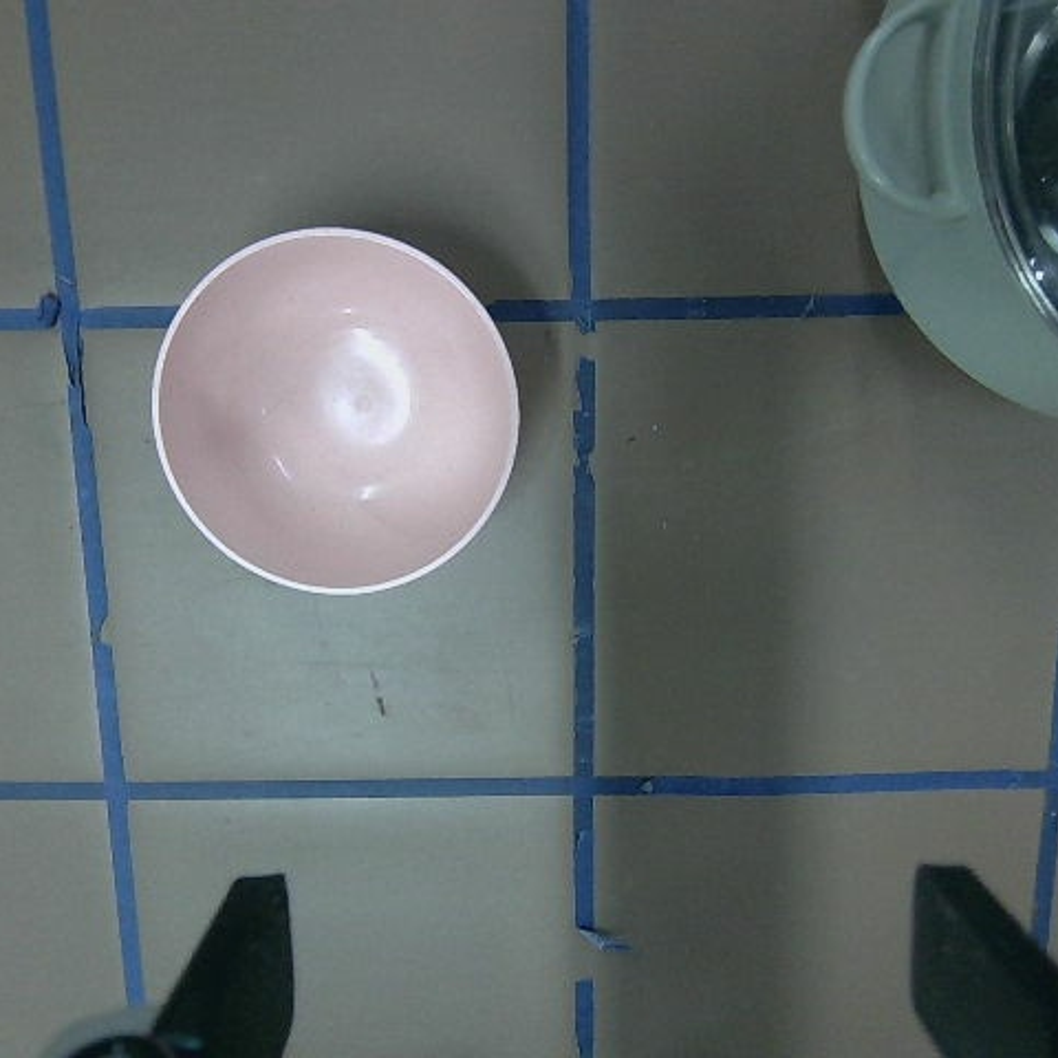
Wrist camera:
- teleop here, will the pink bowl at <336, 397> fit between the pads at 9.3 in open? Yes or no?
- yes
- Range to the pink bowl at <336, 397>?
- 47.4 cm
